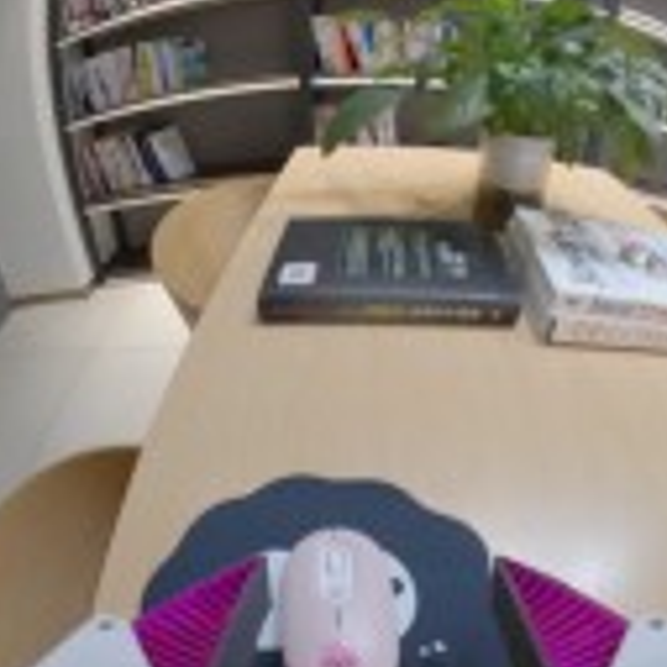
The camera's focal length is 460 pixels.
| the spot at <386, 527> depth from viewpoint | 26 centimetres |
| closer: the spot at <370, 401> or the spot at <139, 207> | the spot at <370, 401> |
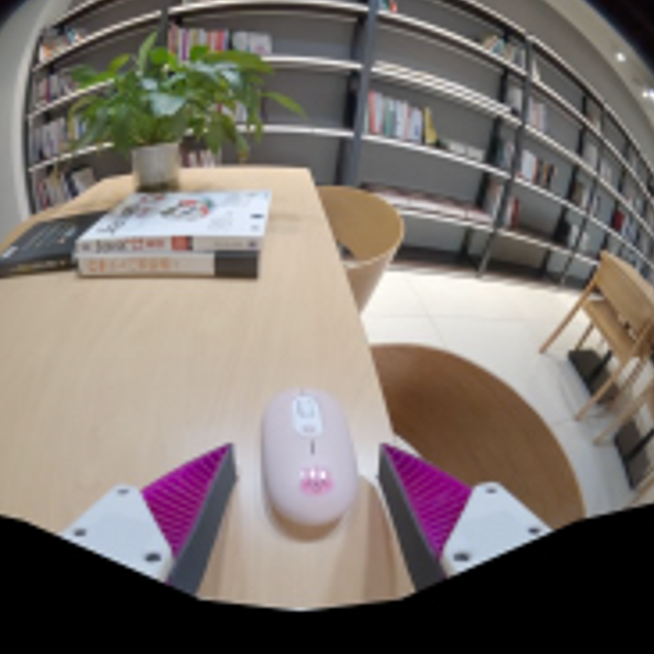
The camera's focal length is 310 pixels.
| the spot at <462, 141> depth from viewpoint | 175 centimetres |
| closer: the spot at <309, 126> or the spot at <391, 187> | the spot at <309, 126> |
